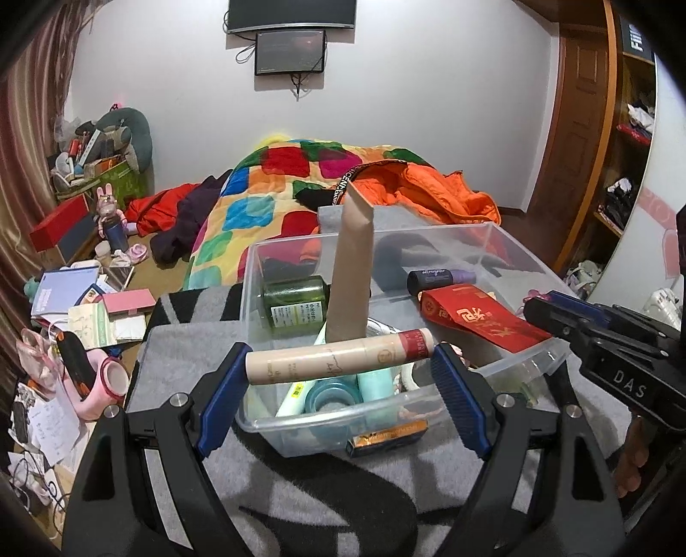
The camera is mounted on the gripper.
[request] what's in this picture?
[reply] A black and blue gripper holds a beige tube over a clear plastic bin of bottles and tubes, with a colourful bed cover and a cluttered room behind.
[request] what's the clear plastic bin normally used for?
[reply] It's used for storing and organising small items.
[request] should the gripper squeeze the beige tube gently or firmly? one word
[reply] Gently
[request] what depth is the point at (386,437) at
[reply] 13.0 cm
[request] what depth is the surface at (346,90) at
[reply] 131.9 cm
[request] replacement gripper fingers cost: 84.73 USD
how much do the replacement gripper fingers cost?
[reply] They cost 84.73 USD.
